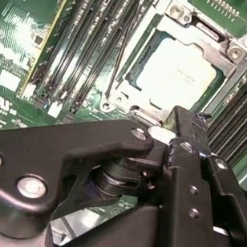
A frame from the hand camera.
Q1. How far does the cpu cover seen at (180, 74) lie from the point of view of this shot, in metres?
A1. 0.209

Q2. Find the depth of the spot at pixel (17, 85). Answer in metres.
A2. 0.236

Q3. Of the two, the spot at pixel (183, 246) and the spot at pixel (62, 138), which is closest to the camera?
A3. spot at pixel (183, 246)

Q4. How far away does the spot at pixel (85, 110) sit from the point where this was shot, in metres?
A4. 0.238

